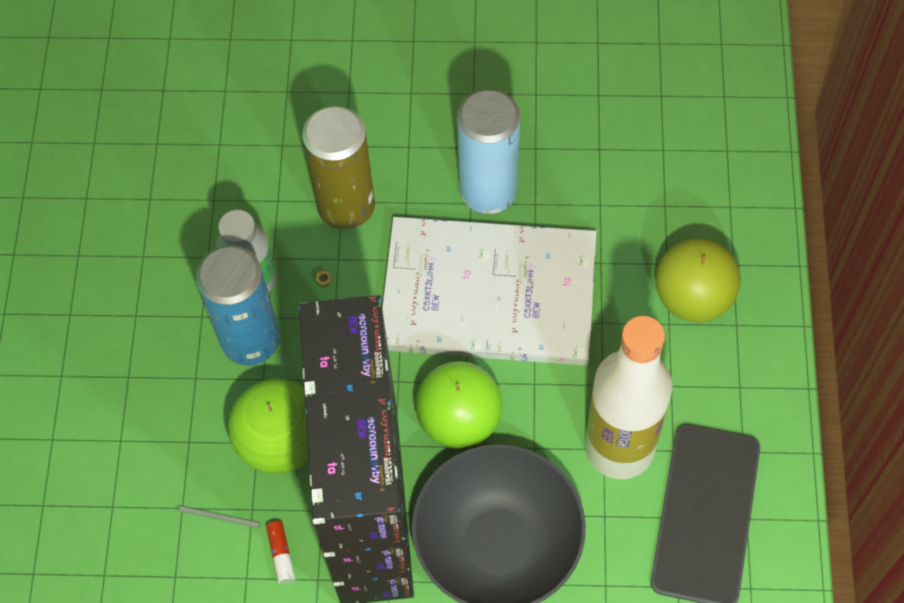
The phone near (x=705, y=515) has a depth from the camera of 1.32 m.
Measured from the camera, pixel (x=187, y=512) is 1.34 m away.
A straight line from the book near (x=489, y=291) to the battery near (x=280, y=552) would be 0.29 m long.
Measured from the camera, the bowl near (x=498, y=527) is 1.33 m away.
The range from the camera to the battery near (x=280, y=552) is 1.31 m.
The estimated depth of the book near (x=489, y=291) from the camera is 1.41 m.
